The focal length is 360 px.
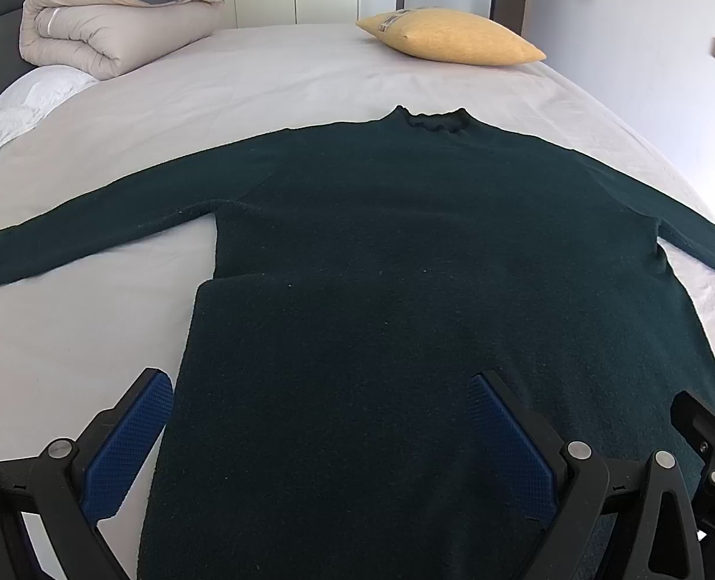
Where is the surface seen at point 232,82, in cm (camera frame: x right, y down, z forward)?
(-27.6, -47.6, 68.5)

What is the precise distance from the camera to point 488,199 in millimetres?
409

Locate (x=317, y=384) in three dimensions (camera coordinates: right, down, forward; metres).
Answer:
(-0.028, 0.069, 0.252)

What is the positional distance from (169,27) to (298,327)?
1222 millimetres

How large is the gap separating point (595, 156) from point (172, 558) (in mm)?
810

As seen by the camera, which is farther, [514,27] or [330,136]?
[514,27]

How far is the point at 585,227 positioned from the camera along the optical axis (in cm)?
38.2

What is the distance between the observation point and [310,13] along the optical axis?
5.904 feet

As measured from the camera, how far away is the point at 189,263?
34.4 centimetres

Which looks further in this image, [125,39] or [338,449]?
[125,39]

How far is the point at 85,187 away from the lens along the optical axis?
1.376 feet

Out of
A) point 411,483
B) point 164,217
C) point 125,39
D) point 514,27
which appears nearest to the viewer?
point 411,483

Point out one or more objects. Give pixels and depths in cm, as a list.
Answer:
- dark green sweater (423,268): 33.1 cm
- bed (272,71): 73.5 cm
- small ruffled collar (432,120): 53.9 cm
- yellow pillow (452,39): 73.2 cm
- rolled beige duvet (98,27): 65.4 cm

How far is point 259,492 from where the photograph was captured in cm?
19.4

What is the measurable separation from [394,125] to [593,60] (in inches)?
74.63

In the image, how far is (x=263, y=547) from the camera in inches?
6.70

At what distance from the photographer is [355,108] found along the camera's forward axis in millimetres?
586

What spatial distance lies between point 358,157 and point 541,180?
26.1 centimetres
